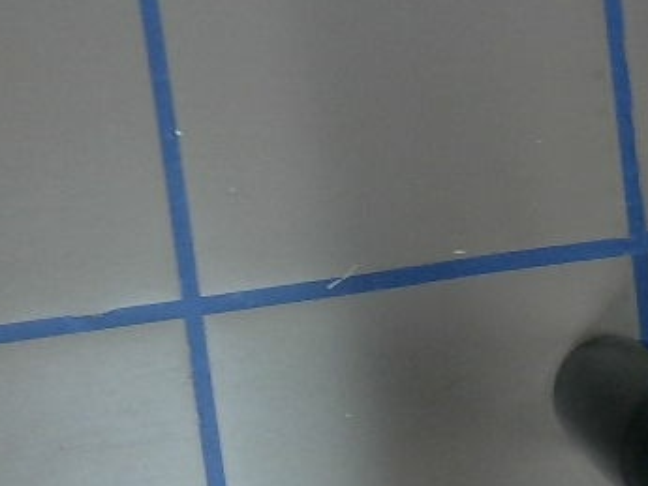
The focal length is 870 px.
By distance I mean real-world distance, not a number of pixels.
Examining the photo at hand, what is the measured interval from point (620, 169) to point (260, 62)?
19.4cm

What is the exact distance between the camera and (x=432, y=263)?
0.449 meters

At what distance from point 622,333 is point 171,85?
0.267 m

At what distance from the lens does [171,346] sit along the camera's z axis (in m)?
0.457

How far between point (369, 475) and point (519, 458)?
8.0cm

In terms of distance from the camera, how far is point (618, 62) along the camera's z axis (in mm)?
444

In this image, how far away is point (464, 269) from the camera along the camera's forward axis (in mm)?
448

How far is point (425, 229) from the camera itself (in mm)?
450

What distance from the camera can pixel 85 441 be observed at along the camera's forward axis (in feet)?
1.508

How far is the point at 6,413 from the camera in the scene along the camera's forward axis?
0.462m

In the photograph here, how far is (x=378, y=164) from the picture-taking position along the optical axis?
451mm

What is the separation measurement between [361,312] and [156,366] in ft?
0.361

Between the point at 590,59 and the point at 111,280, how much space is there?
0.894ft

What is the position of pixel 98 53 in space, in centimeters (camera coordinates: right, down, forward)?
(-11.4, -9.6, 45.9)

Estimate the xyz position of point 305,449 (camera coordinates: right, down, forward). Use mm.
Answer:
(-10, 109, 454)

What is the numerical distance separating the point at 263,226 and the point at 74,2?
147mm

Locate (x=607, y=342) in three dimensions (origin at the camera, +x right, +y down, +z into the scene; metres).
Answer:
(0.140, 0.049, 0.418)

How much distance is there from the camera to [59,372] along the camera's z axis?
0.460 metres
